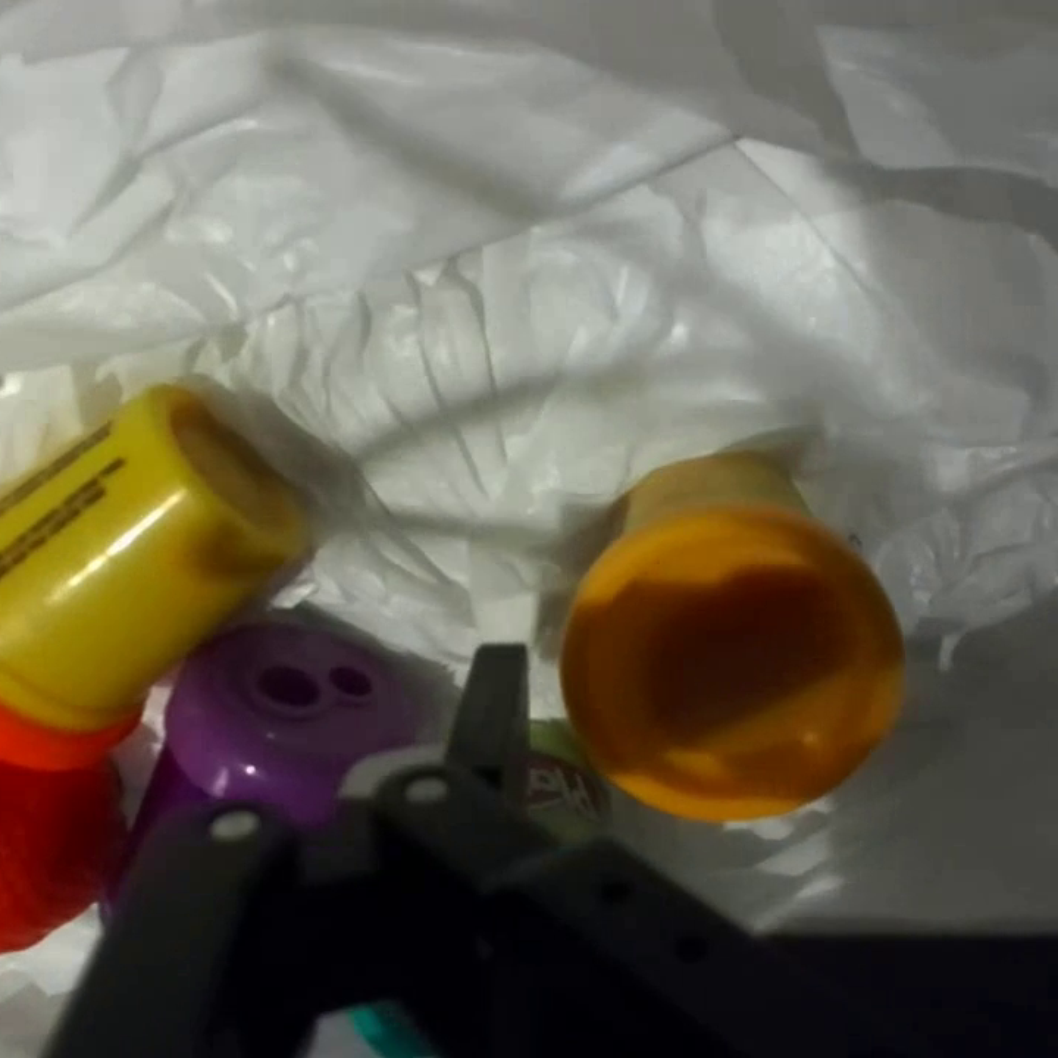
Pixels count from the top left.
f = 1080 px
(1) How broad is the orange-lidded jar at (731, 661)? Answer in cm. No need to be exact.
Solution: Approximately 5 centimetres
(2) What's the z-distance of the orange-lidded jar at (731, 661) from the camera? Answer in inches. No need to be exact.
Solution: Approximately 6 inches
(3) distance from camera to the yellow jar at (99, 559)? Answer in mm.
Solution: Approximately 171 millimetres
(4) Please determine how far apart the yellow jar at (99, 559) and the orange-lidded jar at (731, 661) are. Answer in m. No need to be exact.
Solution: Approximately 0.10 metres
